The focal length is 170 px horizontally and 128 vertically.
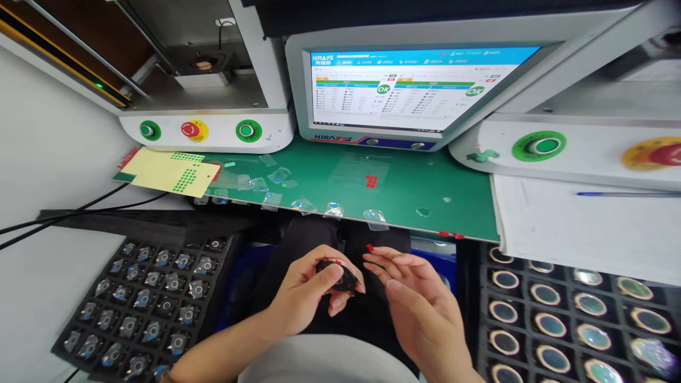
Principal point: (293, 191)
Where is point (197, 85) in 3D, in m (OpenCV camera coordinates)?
(-0.216, -0.318, 0.384)

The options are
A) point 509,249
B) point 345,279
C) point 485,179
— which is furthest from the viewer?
point 485,179

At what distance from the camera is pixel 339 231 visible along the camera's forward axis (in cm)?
46.1

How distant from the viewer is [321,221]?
394 mm

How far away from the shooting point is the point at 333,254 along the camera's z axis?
18.1cm

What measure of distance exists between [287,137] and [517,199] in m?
0.443

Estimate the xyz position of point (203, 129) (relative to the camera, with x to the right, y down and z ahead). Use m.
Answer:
(-0.197, -0.183, 0.375)

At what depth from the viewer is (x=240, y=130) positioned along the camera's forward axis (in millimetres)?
350

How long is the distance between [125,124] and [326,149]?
0.486m

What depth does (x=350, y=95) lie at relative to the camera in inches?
9.89

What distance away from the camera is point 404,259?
18.6cm

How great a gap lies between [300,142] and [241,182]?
7.49 inches

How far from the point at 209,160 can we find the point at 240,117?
154 millimetres

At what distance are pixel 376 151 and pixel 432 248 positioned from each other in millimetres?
854

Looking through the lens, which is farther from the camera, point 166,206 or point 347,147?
point 166,206

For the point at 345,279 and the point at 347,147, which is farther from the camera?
the point at 347,147

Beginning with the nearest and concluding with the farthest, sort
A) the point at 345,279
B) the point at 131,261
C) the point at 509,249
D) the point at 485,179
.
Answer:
the point at 345,279, the point at 509,249, the point at 485,179, the point at 131,261

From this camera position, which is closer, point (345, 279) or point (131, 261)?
point (345, 279)

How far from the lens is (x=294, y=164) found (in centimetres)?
37.7

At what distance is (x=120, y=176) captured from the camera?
44.2 cm

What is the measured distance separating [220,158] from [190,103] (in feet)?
0.537

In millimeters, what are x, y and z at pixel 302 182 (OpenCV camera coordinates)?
(20, -27, 356)

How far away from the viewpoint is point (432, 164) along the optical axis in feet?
1.105
